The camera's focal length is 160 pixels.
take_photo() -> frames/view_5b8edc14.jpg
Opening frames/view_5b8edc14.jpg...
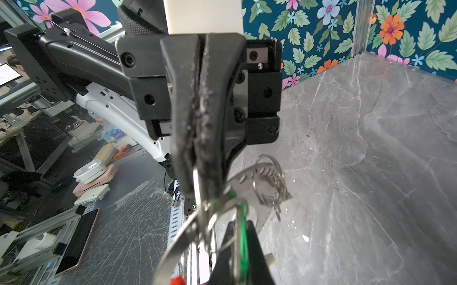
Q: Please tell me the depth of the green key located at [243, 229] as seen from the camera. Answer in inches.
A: 3.2in
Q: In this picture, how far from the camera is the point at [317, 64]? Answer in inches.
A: 28.1in
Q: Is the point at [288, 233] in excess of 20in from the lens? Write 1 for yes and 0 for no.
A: 0
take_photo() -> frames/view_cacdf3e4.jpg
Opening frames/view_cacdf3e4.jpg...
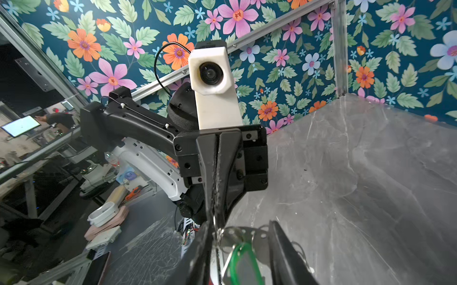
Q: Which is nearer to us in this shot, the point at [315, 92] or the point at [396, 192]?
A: the point at [396, 192]
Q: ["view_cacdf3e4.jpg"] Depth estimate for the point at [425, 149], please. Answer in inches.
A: 16.8in
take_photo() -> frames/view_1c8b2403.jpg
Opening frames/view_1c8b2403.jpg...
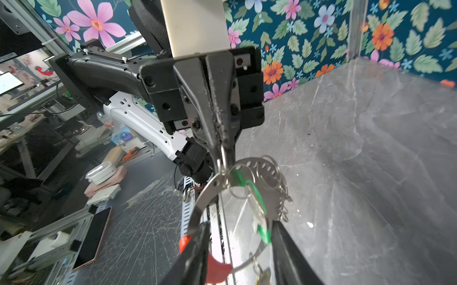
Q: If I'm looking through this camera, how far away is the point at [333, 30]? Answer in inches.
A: 26.8in
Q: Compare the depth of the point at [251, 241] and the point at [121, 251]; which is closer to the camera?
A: the point at [251, 241]
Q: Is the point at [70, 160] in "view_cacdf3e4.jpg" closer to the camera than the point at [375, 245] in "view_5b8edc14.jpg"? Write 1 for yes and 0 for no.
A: 0
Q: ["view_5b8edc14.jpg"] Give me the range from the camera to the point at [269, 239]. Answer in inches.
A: 13.3in
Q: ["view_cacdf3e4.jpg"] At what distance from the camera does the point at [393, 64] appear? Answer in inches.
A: 21.7in
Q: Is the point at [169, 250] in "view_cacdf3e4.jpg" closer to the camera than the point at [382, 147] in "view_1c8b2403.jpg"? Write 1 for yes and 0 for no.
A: 0
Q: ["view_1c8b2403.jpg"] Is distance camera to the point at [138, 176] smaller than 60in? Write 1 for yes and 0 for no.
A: 1
